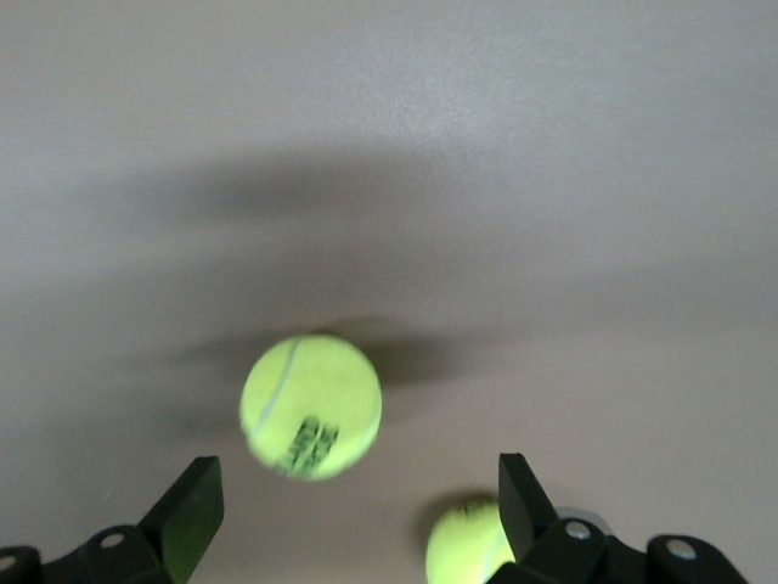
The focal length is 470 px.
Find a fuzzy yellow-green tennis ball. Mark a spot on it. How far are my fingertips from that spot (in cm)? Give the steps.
Where the fingertips would meet: at (360, 465), depth ≈ 16.4 cm
Fuzzy yellow-green tennis ball: at (311, 392), depth ≈ 21.3 cm
Ahead = object depth - fingertip depth = 21.3 - 16.4 = 4.9 cm
Right of the fingertips ≈ -2.5 cm
Down from the fingertips ≈ -1.5 cm
Straight-line distance = √(ahead² + right² + down²) = √(4.9² + (-2.5)² + (-1.5)²) = 5.7 cm
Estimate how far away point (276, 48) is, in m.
0.22
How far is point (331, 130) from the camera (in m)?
0.23
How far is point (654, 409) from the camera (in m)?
0.28
